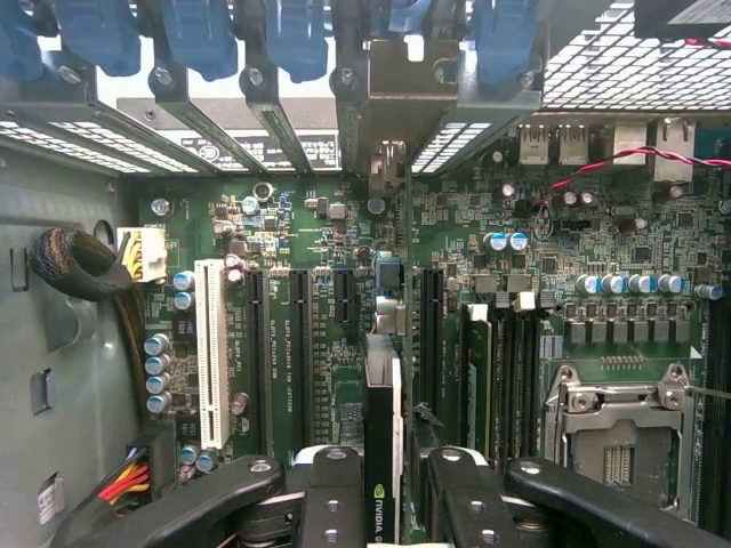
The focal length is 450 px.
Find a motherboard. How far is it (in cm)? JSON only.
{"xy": [541, 316], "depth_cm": 20.4}
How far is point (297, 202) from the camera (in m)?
0.21
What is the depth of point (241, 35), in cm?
9.4
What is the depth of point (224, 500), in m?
0.09
